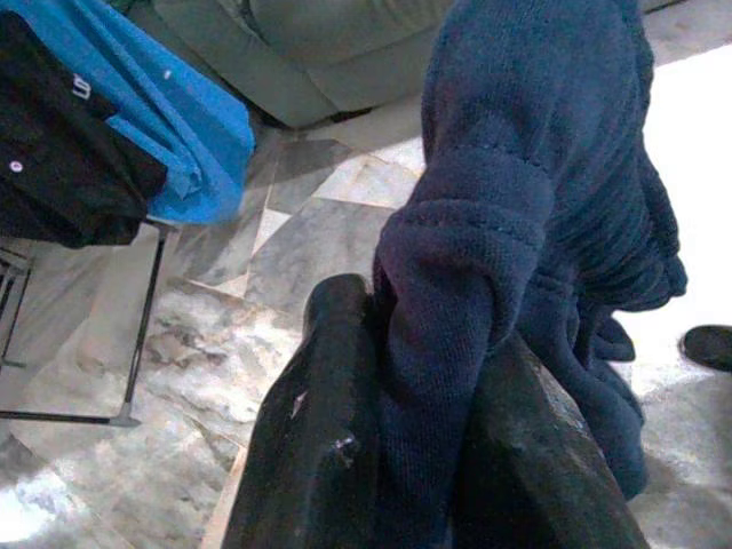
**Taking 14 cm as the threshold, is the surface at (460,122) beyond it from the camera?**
nope

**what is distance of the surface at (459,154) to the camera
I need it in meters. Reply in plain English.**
Along the camera's viewing axis, the surface at (459,154) is 0.069 m out.

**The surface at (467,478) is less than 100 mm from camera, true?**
yep

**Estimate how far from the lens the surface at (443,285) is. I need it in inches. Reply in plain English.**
Looking through the camera, the surface at (443,285) is about 2.4 in away.

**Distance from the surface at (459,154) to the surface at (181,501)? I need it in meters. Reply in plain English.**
The 3D distance between the surface at (181,501) and the surface at (459,154) comes to 1.129 m.

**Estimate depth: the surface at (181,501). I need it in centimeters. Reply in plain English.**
The camera sees the surface at (181,501) at a depth of 99.0 cm.

